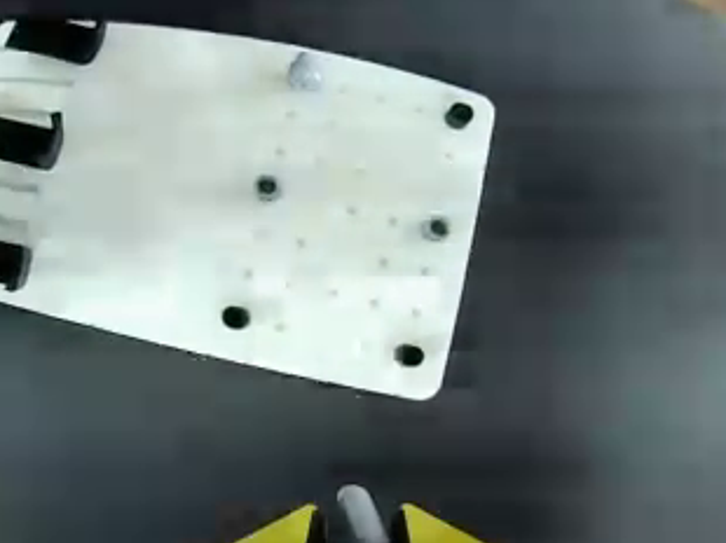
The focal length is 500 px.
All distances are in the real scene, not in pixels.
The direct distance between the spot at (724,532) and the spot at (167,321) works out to 15.8 in.
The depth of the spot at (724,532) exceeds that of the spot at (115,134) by 1.5 in.
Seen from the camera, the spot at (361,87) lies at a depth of 9.4 in.
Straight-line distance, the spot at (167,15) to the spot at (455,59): 6.4 in.
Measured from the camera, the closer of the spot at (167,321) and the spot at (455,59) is the spot at (167,321).
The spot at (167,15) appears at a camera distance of 9.3 in.
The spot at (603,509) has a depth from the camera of 9.6 in.
